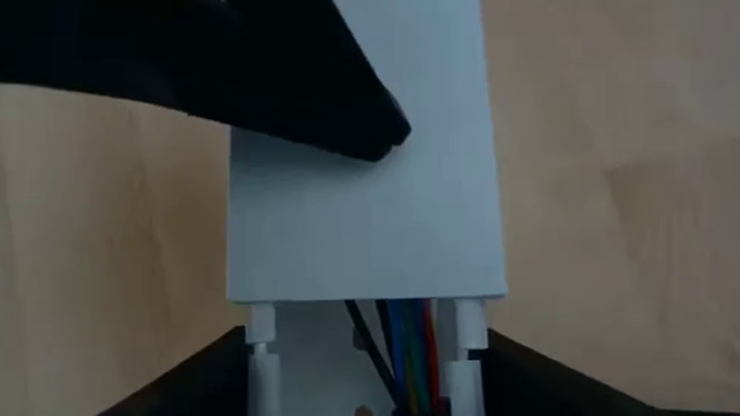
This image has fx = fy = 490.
Gripper-to-flat white cover at (362, 183) alignment offset, please. Tell me briefly.

0.1 inches left and 1.5 inches up.

